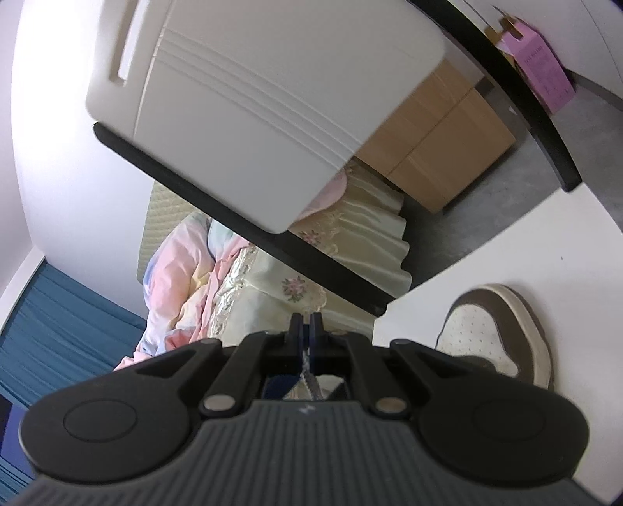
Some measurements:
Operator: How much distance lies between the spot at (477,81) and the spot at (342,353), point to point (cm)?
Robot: roughly 131.0 cm
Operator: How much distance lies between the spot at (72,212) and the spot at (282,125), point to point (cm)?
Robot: roughly 236.7 cm
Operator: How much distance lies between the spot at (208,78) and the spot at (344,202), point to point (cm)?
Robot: roughly 64.1 cm
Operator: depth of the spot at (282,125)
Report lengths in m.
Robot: roughly 0.256 m
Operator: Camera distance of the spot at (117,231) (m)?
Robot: roughly 1.814 m
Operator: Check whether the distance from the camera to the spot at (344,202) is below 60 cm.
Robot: no
